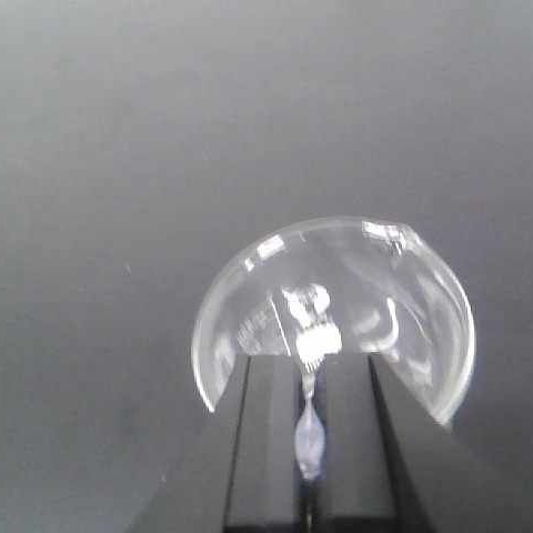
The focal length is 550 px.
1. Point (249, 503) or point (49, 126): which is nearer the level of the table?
Point (49, 126).
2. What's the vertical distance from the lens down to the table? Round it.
Roughly 22 centimetres.
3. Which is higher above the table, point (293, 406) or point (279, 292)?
Point (293, 406).
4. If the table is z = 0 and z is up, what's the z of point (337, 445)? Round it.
Roughly 14 centimetres.
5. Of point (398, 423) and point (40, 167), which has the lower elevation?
Point (40, 167).
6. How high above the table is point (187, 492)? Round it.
Roughly 15 centimetres.
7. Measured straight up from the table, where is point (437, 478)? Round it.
Roughly 15 centimetres.
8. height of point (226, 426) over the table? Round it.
Roughly 14 centimetres.
